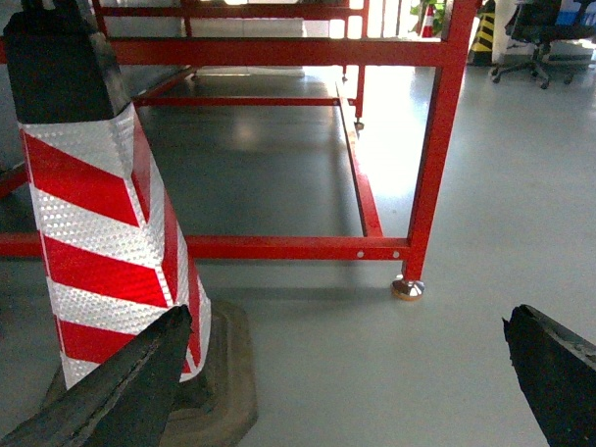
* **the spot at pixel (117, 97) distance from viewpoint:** 491 millimeters
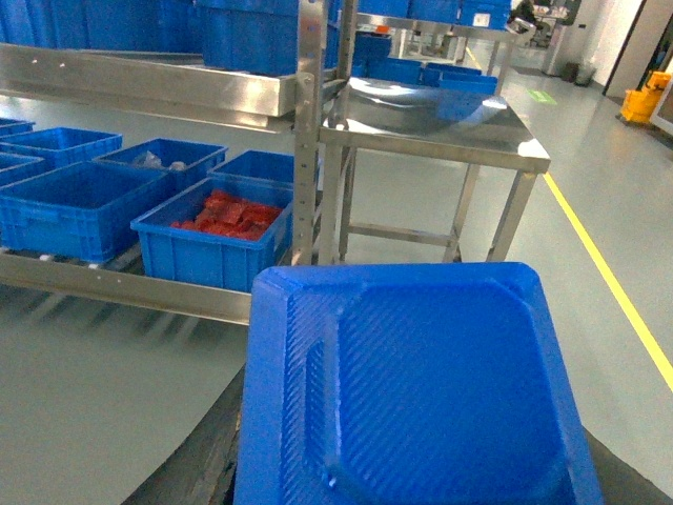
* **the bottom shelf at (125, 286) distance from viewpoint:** 1152 millimeters
